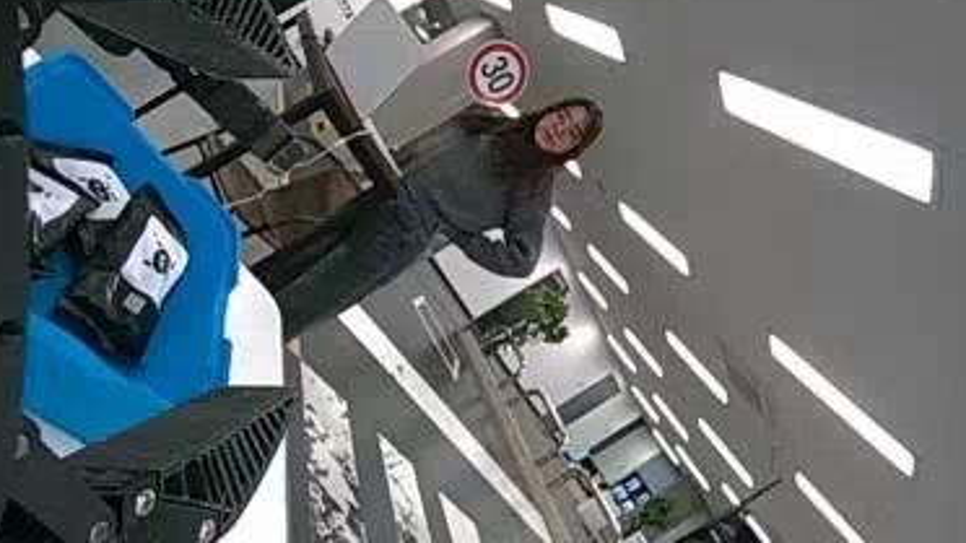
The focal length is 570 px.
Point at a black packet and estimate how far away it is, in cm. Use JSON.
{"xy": [120, 289], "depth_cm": 43.2}
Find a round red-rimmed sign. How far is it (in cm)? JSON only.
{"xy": [499, 71], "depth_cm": 395.3}
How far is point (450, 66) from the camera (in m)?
5.95
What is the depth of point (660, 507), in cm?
695.3
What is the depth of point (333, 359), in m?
3.23
